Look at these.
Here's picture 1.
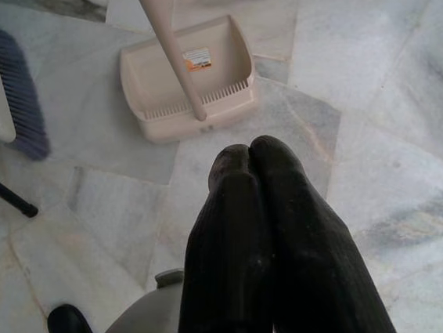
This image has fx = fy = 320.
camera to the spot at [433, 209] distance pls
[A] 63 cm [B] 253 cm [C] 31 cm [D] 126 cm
A
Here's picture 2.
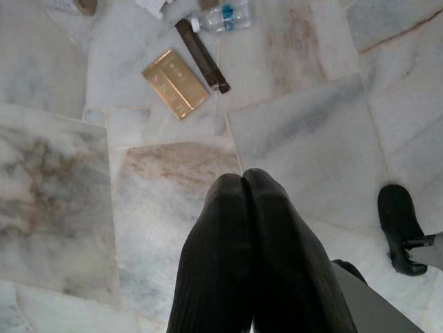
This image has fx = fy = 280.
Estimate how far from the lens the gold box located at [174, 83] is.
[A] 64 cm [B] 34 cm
A
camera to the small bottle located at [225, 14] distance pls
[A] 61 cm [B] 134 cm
A
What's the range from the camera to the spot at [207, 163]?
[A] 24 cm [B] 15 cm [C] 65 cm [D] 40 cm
C
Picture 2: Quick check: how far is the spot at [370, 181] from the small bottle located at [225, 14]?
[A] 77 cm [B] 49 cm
B
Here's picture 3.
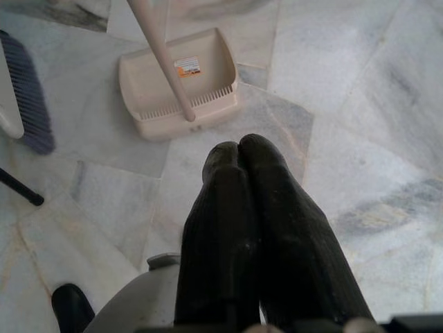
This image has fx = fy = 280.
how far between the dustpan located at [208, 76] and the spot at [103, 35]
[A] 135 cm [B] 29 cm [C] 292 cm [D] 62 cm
B
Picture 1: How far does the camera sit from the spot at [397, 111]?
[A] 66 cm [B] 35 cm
A
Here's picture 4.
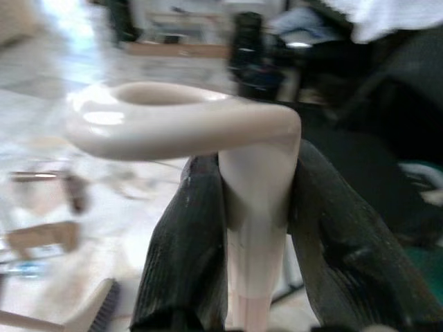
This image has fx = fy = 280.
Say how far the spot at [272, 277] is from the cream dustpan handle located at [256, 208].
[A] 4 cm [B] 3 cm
A
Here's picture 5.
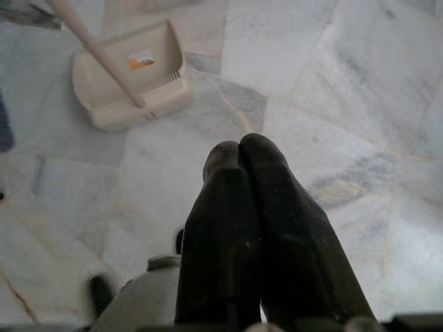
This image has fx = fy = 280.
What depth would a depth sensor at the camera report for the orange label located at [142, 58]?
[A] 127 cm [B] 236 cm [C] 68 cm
C
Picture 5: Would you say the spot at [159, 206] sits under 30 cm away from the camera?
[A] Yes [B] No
B
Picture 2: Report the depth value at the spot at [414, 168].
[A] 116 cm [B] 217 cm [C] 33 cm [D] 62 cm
D
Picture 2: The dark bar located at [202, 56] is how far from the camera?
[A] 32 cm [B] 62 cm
B
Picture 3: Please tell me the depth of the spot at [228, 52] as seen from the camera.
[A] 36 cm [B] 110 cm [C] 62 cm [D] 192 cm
C
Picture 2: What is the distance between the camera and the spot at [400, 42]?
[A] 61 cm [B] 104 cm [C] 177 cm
A
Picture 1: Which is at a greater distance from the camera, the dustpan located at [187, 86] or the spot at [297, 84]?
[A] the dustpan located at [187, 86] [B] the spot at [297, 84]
B
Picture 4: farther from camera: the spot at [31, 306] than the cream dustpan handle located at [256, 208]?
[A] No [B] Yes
B
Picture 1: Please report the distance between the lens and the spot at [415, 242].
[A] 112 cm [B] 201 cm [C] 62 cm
C
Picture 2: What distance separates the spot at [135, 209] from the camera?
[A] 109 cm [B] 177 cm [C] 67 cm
C
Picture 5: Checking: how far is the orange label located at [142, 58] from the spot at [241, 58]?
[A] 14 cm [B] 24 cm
B
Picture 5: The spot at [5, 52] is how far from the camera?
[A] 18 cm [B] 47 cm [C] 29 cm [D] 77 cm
D
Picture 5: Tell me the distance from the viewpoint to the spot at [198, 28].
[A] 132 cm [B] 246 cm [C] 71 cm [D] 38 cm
C
